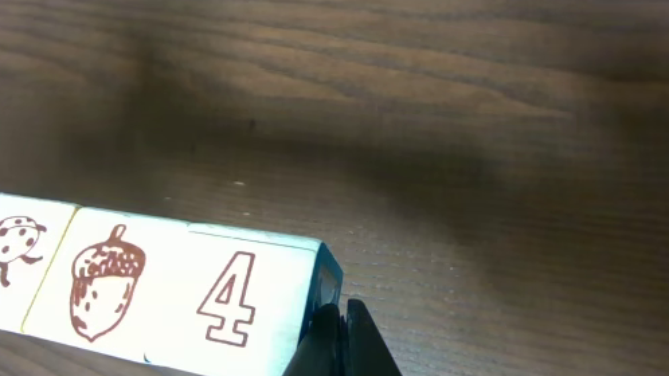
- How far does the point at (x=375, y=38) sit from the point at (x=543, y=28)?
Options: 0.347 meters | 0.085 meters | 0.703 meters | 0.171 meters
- 0.085 meters
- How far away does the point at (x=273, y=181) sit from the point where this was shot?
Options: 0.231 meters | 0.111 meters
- 0.231 meters
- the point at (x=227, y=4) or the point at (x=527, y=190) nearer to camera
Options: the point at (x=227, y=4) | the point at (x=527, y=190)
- the point at (x=527, y=190)
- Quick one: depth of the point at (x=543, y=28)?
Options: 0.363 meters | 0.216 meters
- 0.216 meters
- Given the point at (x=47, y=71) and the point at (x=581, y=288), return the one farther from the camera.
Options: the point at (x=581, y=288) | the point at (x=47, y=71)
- the point at (x=47, y=71)
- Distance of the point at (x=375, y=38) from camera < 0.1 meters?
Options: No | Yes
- No
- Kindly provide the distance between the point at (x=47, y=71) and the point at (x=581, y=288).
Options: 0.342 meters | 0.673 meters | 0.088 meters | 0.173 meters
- 0.342 meters
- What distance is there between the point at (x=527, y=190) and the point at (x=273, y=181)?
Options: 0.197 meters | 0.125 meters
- 0.125 meters
